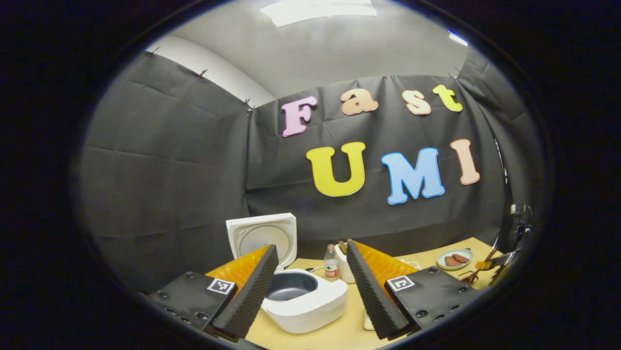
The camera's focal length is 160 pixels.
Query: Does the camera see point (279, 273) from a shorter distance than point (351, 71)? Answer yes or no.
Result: Yes.
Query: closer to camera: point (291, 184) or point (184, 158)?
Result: Point (184, 158).
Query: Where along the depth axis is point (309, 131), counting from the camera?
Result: About 102.9 centimeters.
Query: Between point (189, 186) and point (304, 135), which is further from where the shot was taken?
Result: Point (304, 135).
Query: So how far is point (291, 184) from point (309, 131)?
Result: About 43.5 centimeters.
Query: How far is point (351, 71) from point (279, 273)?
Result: About 287.7 centimeters.
